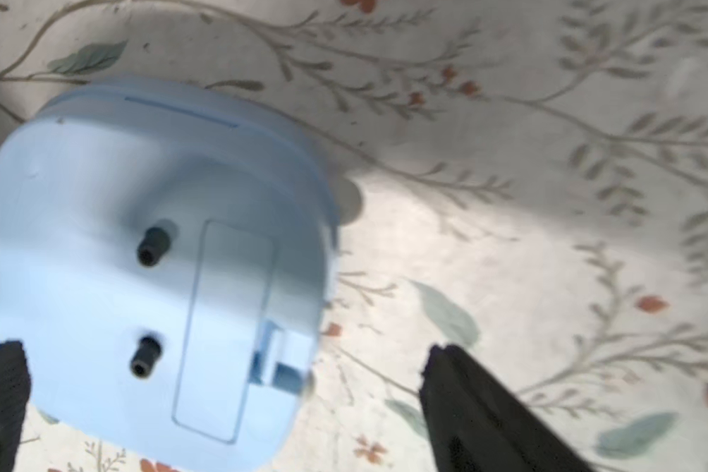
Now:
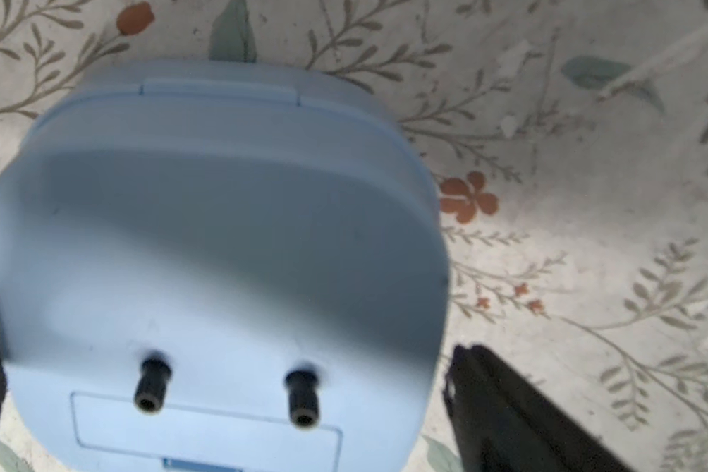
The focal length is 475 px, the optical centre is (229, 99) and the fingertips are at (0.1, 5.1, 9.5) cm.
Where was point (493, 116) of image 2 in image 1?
out of view
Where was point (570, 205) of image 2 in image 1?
out of view
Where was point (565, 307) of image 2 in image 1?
[501, 83]
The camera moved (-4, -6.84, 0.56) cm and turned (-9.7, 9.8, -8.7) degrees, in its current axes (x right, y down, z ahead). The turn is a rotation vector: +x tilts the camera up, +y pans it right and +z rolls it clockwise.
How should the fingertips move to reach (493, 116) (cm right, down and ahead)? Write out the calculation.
Same point in image 1: out of view, so can't triangulate
Depth ≈ 11.0 cm
Right of the camera = (x − centre x) × depth ÷ focal length = (493 − 229) × 11.0 ÷ 475 = 6.1 cm
Down from the camera = (y − centre y) × depth ÷ focal length = (116 − 99) × 11.0 ÷ 475 = 0.4 cm
From the fingertips = (right, down, depth) − fingertips = (6.1, 0.4, 11.0) − (0.1, 5.1, 9.5) = (6.0, -4.7, 1.5) cm
Between the fingers? no
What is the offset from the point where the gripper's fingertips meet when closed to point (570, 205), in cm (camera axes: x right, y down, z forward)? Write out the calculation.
Same point in image 1: out of view, so can't triangulate
Depth ≈ 11.6 cm
Right of the camera ≈ 8.4 cm
Down from the camera ≈ 2.4 cm
From the fingertips = (right, down, depth) − fingertips = (8.4, 2.4, 11.6) − (0.1, 5.1, 9.5) = (8.3, -2.7, 2.1) cm
Between the fingers? no
